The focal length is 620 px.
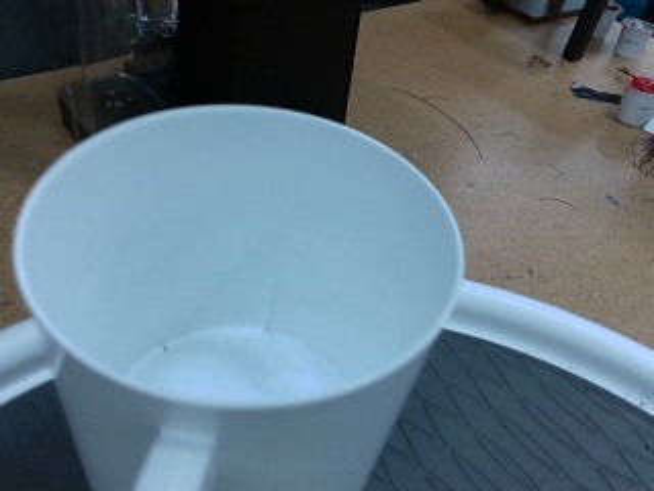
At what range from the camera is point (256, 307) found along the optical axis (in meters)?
0.169

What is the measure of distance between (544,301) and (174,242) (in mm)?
390

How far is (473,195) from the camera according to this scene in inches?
22.77

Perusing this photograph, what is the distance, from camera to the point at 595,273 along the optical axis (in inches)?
20.23

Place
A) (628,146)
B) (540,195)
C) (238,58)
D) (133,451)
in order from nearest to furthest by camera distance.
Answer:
(133,451), (238,58), (540,195), (628,146)

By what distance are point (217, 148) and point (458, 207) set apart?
1.475 feet

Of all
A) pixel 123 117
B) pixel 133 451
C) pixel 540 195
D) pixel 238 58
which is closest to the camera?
pixel 133 451

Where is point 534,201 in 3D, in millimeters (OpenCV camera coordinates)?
(183, -40, 583)

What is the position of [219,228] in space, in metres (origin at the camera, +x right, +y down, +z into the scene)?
(-0.028, -0.004, 0.149)

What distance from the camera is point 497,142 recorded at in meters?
0.658

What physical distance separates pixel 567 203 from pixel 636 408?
42.6cm

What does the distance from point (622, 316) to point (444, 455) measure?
0.361 meters

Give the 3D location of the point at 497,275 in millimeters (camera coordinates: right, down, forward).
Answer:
(127, 24, 497)

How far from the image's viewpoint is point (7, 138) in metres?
0.558

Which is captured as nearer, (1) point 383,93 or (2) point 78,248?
(2) point 78,248

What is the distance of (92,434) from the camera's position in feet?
0.318

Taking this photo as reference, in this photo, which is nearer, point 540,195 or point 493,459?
point 493,459

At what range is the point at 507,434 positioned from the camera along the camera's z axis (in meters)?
0.177

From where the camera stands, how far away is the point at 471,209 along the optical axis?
56.1cm

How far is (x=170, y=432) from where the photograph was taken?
0.084 meters

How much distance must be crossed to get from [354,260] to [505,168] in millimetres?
508

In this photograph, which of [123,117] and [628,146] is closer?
[123,117]

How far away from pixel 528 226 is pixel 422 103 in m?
0.221
